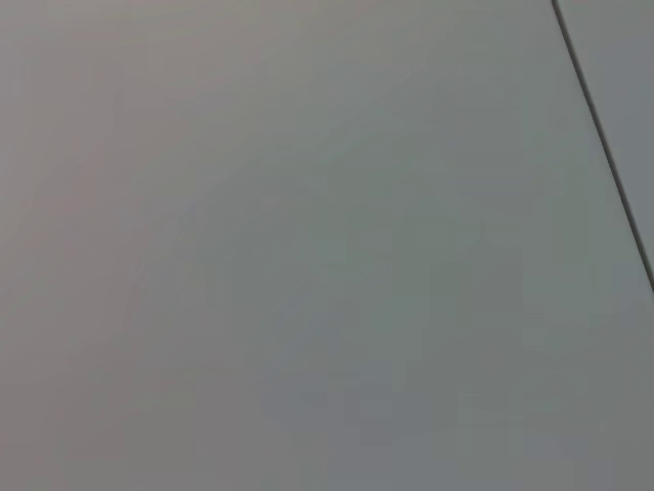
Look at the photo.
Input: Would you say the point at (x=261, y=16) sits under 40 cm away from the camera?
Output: Yes
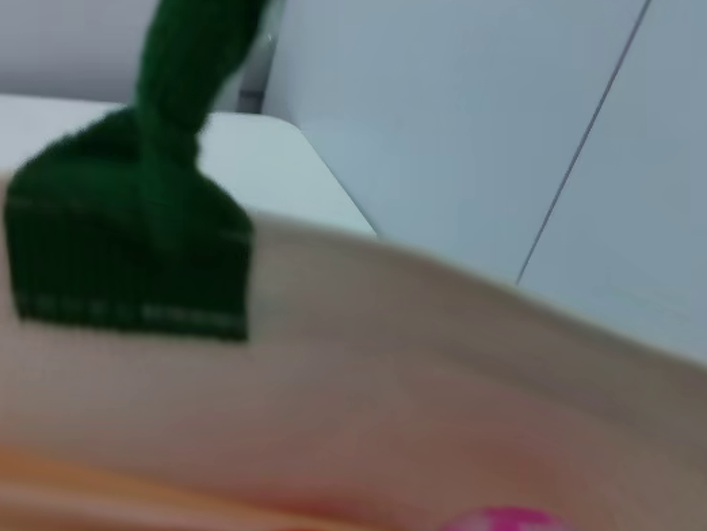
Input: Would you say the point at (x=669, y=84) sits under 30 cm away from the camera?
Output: No
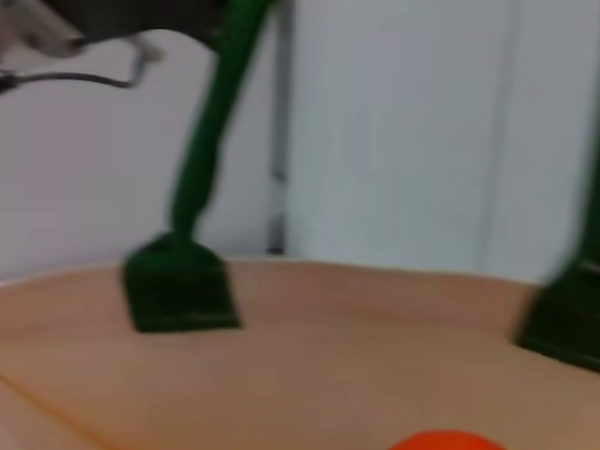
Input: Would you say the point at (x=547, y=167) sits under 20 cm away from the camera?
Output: No
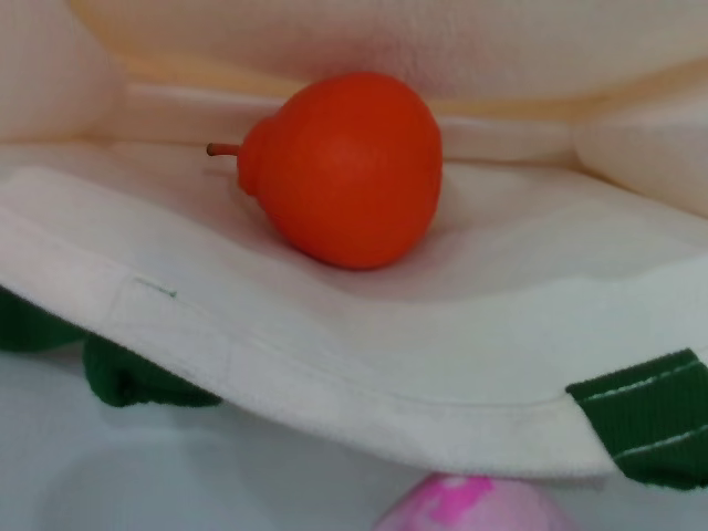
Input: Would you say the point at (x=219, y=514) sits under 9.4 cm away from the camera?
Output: No
